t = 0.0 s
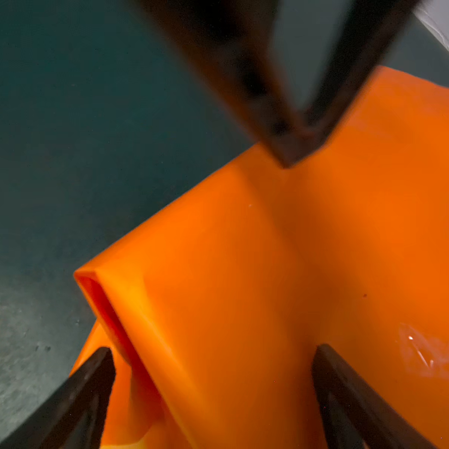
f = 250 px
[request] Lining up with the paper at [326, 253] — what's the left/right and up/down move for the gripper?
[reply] right by 0.058 m; up by 0.022 m
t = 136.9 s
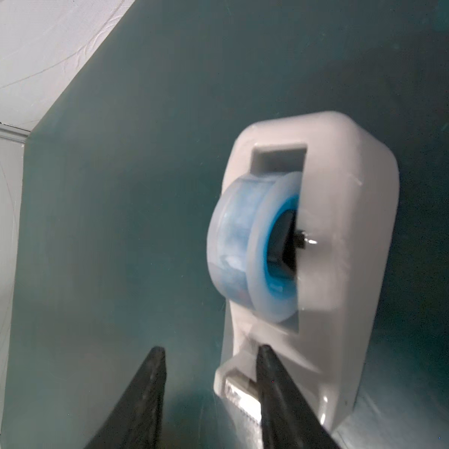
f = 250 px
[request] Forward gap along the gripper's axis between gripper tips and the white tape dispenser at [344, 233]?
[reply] 0.007 m
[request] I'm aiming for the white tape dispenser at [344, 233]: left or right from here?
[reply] right
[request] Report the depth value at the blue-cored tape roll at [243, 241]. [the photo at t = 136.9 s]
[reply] 0.084 m
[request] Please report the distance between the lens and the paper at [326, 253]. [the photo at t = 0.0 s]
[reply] 0.120 m
